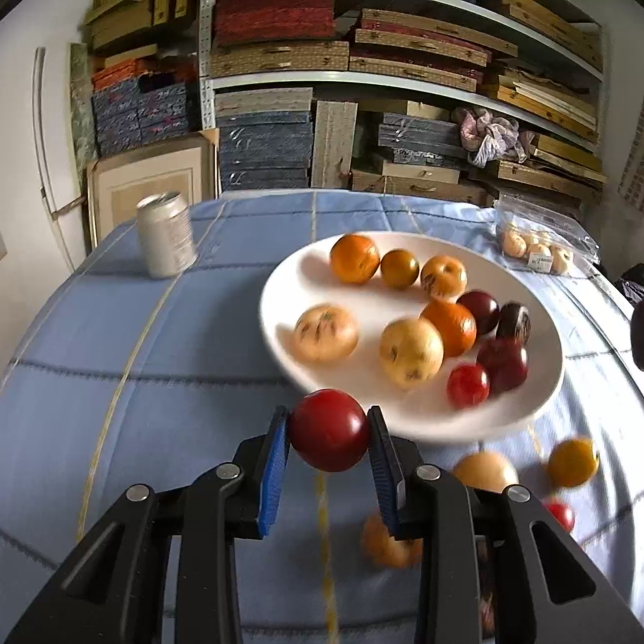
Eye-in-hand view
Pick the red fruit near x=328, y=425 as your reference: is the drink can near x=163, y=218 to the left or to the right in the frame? Left
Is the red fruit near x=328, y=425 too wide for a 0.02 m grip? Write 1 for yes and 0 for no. 1
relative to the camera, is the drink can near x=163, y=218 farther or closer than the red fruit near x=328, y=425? Farther
